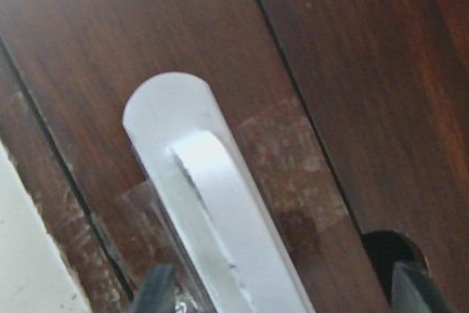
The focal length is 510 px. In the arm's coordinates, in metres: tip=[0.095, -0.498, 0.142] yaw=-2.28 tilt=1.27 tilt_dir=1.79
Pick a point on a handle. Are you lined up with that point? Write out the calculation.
Handle: at (216, 207)
Spot straight below the gripper: (283, 273)
Error right in the picture ≈ -0.016 m
Error up in the picture ≈ 0.035 m
Picture right, in the arm's axes = (cos(yaw), sin(yaw)) = (cos(-2.28), sin(-2.28)) = (-0.651, -0.759)
Picture up, in the arm's axes = (-sin(yaw), cos(yaw)) = (0.759, -0.651)
Move = error right · picture right + error up · picture up = -0.016 · (-0.651, -0.759) + 0.035 · (0.759, -0.651) = (0.037, -0.011) m
Goal = tip + move = (0.095, -0.498) + (0.037, -0.011) = (0.132, -0.509) m
Distance to move = √(0.037² + (-0.011)²) = 0.039 m
Lined up (within 0.02 m)? 0.039 ≥ 0.02, so no
